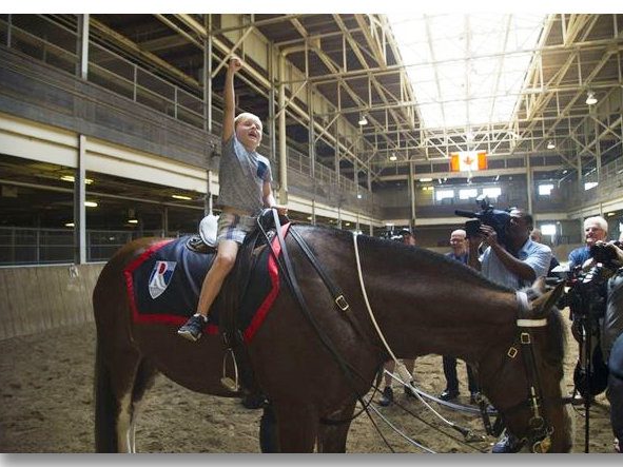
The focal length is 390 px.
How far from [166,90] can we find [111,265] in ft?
16.8

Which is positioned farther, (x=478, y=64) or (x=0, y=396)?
(x=478, y=64)

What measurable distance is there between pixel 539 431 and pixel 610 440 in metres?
1.26

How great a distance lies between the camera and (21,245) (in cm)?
337

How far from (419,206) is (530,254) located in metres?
1.04

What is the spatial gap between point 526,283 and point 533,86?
1648 millimetres

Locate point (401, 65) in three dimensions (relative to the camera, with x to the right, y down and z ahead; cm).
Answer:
(73, -136, 317)

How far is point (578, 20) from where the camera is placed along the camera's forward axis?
2.51 metres

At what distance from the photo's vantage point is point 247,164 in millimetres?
1875

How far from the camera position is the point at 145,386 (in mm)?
2229

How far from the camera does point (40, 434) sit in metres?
2.41

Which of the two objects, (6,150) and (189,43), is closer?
(6,150)

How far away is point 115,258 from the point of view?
215 centimetres

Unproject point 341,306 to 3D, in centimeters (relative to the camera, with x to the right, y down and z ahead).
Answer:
(12, 29, 154)

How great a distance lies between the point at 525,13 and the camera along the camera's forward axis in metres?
2.52

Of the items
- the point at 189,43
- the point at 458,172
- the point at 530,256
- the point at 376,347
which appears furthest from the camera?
the point at 189,43

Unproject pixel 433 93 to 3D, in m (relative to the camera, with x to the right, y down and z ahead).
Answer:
(1.00, -1.15, 3.20)

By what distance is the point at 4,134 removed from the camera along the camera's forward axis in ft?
8.83

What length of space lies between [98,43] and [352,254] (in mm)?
5368

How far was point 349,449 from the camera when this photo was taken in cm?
237

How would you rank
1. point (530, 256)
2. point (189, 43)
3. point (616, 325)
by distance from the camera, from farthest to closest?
point (189, 43), point (530, 256), point (616, 325)

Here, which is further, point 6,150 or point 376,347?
point 6,150

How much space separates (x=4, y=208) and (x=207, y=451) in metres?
2.12
